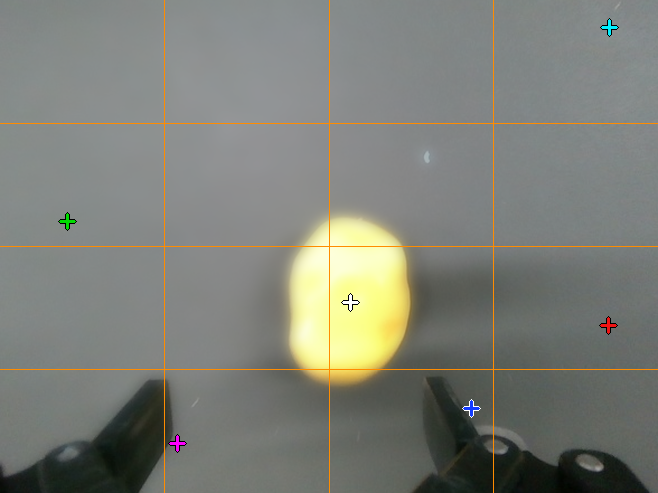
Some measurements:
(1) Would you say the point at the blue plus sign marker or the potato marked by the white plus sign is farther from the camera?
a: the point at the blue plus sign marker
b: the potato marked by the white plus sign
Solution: a
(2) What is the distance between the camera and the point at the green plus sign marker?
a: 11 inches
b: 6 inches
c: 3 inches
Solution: a
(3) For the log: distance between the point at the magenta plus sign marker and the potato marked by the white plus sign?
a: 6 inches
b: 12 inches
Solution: a
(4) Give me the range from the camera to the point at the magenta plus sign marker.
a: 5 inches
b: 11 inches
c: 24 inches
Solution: b
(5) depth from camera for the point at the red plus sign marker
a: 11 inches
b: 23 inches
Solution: a
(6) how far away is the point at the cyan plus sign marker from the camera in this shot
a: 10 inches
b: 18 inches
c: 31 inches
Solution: a
